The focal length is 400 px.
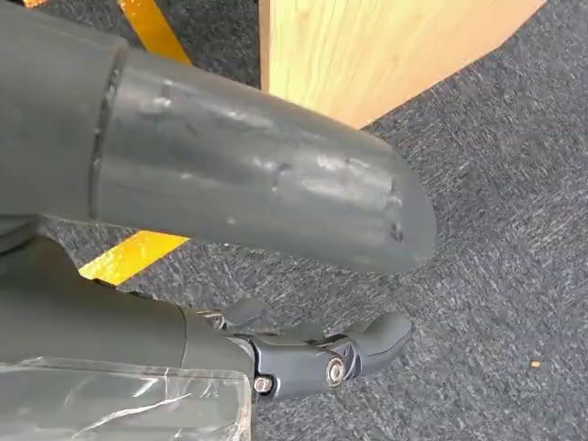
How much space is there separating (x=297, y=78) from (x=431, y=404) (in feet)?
1.989

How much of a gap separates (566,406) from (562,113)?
1.829ft

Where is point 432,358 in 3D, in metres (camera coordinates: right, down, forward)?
(0.245, 0.246, 0.693)

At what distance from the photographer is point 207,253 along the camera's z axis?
2.234 feet

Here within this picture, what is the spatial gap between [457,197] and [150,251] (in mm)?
557

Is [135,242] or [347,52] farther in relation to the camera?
[135,242]

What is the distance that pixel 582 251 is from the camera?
73.4cm

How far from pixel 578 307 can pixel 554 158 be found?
287 millimetres

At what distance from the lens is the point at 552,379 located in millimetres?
701

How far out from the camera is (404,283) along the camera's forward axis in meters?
0.706

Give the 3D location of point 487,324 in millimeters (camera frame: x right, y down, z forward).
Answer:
(351, 190, 706)

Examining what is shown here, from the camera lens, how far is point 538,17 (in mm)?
789

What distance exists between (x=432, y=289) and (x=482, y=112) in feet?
1.167

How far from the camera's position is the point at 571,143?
759mm

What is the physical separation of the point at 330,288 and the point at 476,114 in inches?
17.14

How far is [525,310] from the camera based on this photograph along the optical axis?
713 millimetres

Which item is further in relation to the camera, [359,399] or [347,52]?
[359,399]

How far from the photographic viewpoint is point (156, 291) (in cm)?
66.9

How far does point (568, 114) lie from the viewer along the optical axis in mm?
766

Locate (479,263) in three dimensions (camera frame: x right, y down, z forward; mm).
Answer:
(341, 79, 719)
